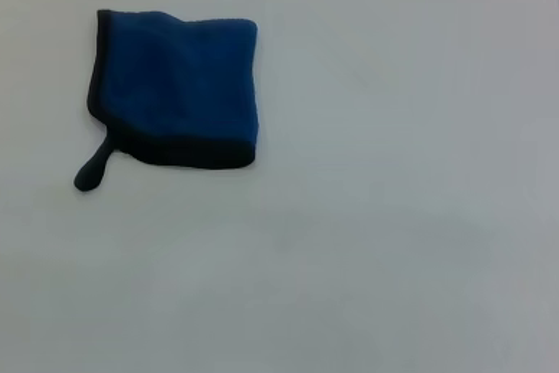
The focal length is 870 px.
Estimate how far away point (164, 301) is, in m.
0.520
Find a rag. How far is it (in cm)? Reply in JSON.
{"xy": [176, 88], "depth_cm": 58.0}
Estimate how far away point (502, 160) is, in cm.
56.8
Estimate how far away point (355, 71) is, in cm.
60.3
